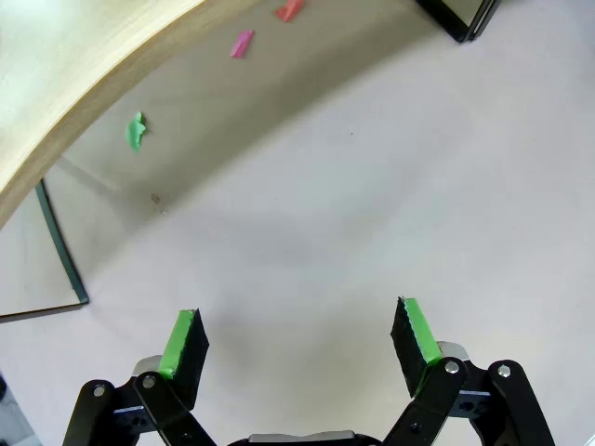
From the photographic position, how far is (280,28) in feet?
0.819

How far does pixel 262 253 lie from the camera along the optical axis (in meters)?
0.239

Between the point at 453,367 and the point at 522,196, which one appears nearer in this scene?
the point at 453,367

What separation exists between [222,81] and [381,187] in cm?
15.1

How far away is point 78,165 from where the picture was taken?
0.264 meters

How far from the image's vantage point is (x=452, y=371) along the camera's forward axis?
0.089 meters

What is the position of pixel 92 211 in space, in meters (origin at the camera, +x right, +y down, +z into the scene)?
(-0.180, -0.015, 0.259)

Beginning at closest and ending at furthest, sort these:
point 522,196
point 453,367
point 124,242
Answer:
point 453,367
point 522,196
point 124,242

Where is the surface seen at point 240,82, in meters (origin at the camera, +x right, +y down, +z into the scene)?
(-0.045, -0.116, 0.250)

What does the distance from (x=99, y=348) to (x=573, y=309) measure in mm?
411

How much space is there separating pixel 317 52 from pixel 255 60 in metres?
0.051

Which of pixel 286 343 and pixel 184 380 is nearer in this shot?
pixel 184 380

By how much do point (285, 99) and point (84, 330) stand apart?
26.5 cm

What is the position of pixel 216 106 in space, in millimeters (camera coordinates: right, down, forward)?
(-64, -96, 251)

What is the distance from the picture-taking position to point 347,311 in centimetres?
23.0

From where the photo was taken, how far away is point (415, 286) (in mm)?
226

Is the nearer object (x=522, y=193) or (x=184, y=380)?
(x=184, y=380)

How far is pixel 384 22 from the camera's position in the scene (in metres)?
0.240

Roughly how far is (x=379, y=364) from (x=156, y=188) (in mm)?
217

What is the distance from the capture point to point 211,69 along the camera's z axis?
0.833 ft

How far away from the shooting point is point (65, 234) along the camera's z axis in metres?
0.261

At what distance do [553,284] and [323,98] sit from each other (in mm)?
236

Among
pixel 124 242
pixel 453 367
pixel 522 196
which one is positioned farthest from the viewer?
pixel 124 242
